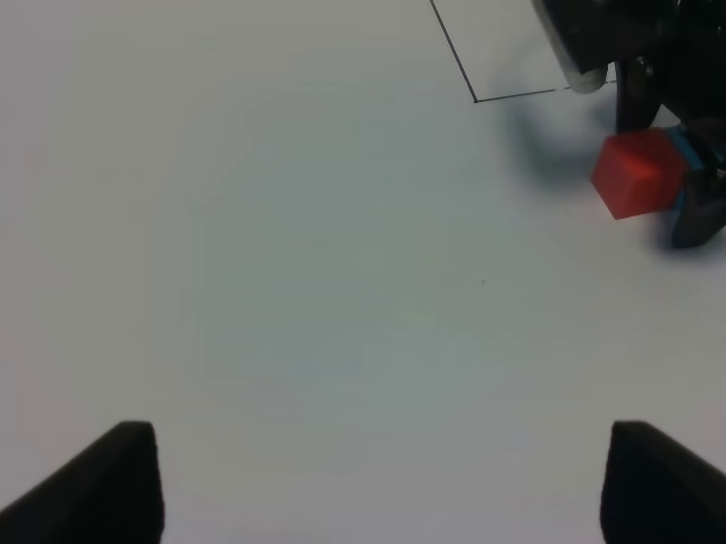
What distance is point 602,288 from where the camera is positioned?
41.3 cm

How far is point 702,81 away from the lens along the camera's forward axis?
37.2 cm

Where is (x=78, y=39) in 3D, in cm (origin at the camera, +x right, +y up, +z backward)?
(-25.4, 20.6, -62.5)

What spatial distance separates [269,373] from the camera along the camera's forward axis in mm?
385

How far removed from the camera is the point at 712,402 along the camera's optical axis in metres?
0.360

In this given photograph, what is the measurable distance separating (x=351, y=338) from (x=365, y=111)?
0.708 feet

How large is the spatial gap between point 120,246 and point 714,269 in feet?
1.221

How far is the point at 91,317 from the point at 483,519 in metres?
0.254

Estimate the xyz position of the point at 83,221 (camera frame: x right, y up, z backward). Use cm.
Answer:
(-19.0, 3.2, -47.3)

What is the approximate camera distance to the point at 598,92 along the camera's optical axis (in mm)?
540

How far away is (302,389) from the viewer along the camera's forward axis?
37.8cm

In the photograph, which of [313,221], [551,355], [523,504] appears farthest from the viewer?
[313,221]

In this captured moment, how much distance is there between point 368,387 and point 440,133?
0.225 metres

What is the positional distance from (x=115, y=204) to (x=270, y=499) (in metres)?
0.249

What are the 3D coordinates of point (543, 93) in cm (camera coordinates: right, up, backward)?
(14.3, 13.7, -54.4)

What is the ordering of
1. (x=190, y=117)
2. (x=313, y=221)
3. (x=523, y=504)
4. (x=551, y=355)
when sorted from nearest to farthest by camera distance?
(x=523, y=504), (x=551, y=355), (x=313, y=221), (x=190, y=117)

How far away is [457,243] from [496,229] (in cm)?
2.8

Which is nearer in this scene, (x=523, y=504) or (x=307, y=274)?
(x=523, y=504)

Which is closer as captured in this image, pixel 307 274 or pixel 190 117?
pixel 307 274

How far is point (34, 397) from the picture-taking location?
1.258 feet

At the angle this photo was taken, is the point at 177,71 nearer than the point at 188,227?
No

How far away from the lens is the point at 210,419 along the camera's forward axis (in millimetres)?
368

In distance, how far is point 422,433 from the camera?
1.170 feet
